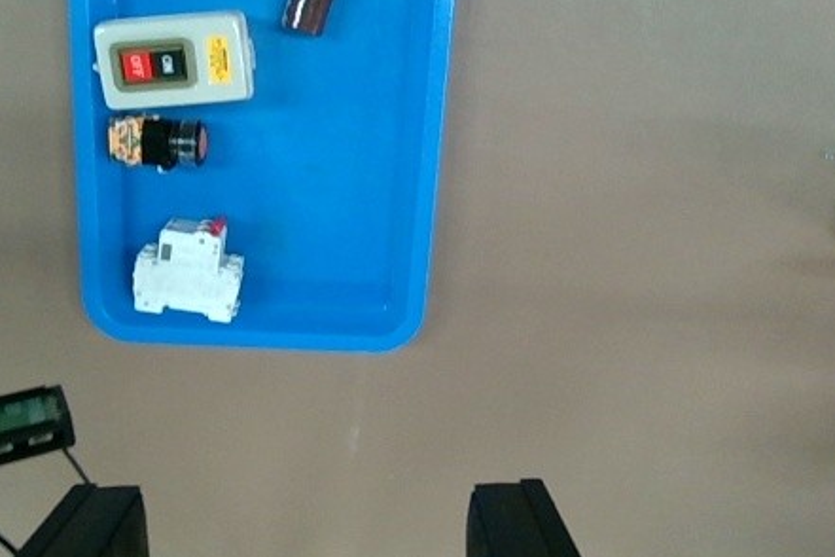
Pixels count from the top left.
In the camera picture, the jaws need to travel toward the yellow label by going up.
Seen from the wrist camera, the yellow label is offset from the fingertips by 0.08 meters left.
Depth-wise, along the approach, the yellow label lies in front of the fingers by 0.34 meters.
